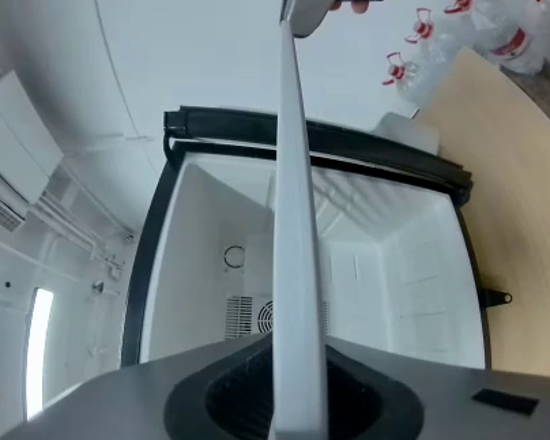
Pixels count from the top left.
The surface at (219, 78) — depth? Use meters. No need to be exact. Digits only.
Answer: 1.24
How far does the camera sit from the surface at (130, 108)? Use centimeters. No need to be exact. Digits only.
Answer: 135
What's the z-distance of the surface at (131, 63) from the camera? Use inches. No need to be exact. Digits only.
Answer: 42
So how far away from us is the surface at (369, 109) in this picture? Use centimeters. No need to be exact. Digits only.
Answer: 119
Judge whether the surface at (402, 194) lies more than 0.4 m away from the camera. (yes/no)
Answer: no
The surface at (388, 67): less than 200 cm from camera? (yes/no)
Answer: yes
